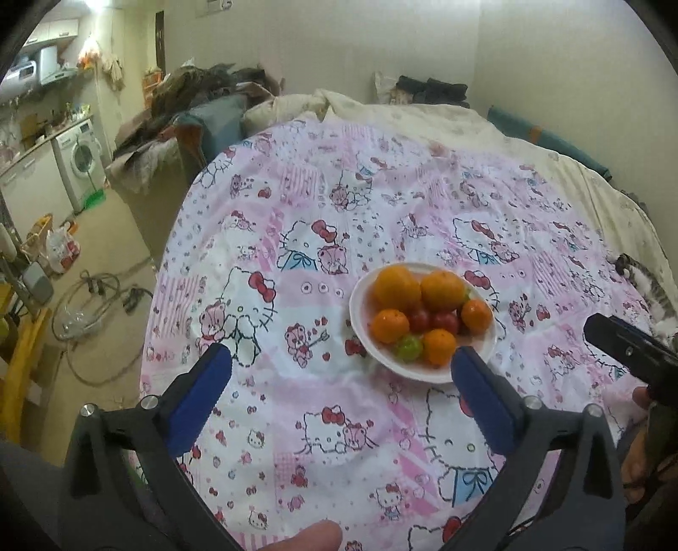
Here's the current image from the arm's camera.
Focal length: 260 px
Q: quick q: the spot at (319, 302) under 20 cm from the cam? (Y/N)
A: N
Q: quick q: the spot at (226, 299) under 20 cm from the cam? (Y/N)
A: N
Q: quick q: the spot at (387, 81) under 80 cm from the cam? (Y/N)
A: N
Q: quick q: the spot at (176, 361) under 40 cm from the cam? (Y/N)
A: Y
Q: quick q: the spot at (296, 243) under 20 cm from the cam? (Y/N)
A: N
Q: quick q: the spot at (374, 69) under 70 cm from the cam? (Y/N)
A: N
